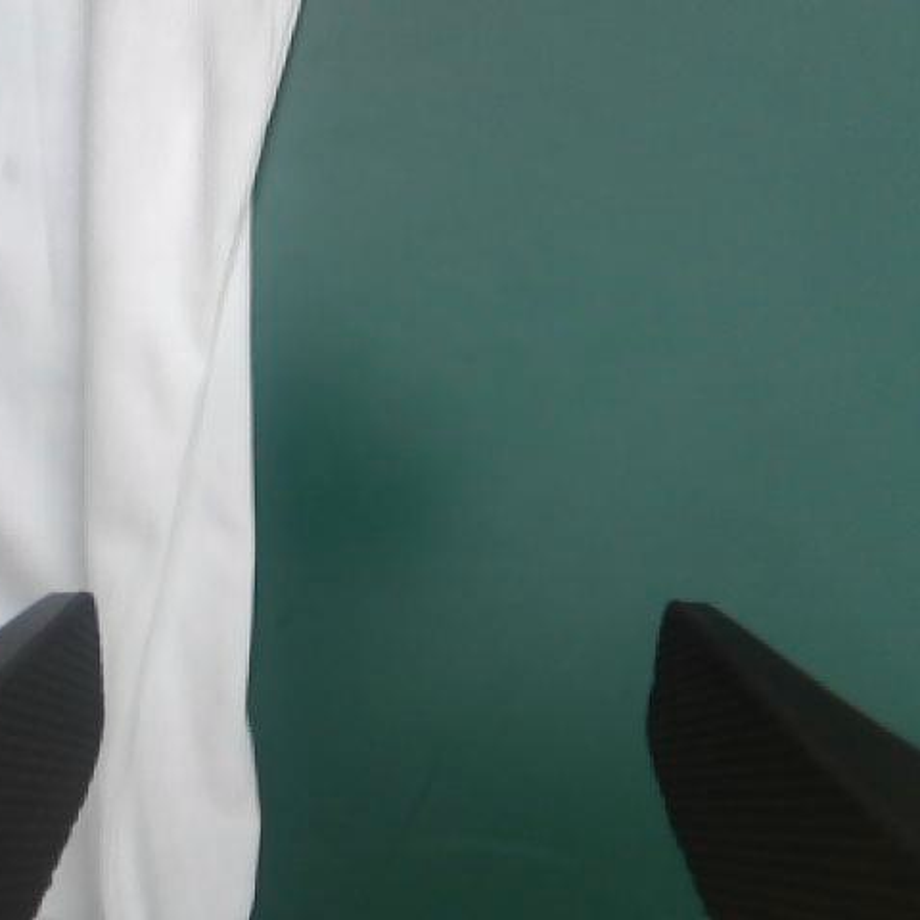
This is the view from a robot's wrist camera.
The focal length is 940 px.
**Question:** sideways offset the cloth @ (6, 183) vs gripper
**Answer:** Left by 9.5 cm.

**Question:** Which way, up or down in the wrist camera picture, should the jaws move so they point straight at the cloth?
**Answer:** Up.

